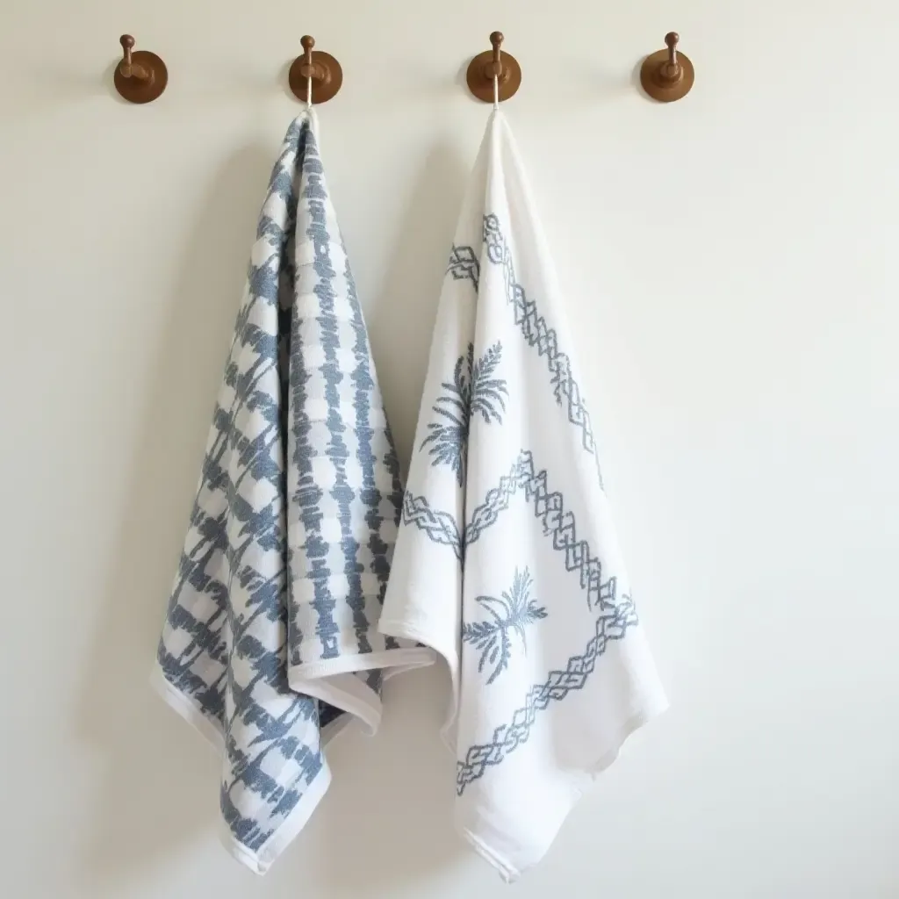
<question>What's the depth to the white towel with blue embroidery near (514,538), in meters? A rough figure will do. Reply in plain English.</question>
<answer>The depth of the white towel with blue embroidery near (514,538) is 0.97 m.</answer>
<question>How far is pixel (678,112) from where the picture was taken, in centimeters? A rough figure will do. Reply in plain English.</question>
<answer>From where the picture was taken, pixel (678,112) is about 107 cm away.</answer>
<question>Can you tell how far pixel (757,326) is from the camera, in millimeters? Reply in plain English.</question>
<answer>The distance from the camera to pixel (757,326) is 1063 mm.</answer>
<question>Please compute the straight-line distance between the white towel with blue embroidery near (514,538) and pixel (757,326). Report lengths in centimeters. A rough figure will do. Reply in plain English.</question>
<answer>As the crow flies, the white towel with blue embroidery near (514,538) to pixel (757,326) is 32 cm.</answer>
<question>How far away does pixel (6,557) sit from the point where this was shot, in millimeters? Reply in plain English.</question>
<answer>From the lens, pixel (6,557) is about 1085 mm away.</answer>
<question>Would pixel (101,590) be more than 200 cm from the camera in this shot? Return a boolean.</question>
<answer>False</answer>
